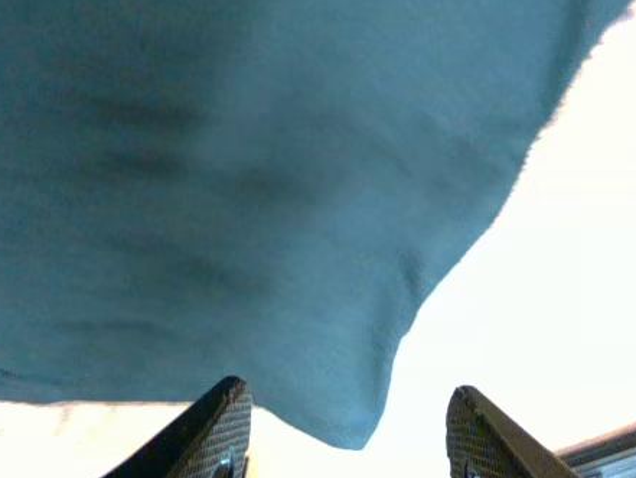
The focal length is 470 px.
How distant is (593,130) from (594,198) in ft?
0.135

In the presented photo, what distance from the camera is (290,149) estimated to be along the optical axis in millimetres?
208

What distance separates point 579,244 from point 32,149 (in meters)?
0.276

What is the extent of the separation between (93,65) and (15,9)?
2.8cm

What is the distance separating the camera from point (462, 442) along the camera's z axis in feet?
0.273

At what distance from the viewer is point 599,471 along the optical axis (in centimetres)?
36.9

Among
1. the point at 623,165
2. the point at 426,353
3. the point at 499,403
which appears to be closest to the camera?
the point at 623,165

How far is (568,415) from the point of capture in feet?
1.136

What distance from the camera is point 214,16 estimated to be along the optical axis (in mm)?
177

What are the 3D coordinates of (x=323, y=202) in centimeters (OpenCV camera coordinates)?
(0.3, -1.7, 22.4)

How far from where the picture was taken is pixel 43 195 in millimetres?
202

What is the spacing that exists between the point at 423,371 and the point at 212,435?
0.800ft

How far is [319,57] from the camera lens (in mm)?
189

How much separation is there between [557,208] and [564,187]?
1.3 cm

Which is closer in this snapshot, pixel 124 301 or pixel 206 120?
pixel 206 120

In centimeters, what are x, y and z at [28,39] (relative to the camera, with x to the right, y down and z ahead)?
(-10.3, -7.1, 17.3)

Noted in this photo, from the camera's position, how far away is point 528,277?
10.56 inches

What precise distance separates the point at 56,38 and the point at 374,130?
0.414 feet

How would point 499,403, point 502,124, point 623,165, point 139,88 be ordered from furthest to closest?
point 499,403 > point 623,165 > point 502,124 > point 139,88

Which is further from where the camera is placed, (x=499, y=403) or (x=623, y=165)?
(x=499, y=403)

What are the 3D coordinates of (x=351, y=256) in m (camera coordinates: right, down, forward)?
(0.018, 0.009, 0.242)

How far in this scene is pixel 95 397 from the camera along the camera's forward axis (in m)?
0.265

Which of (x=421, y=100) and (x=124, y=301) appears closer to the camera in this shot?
(x=421, y=100)
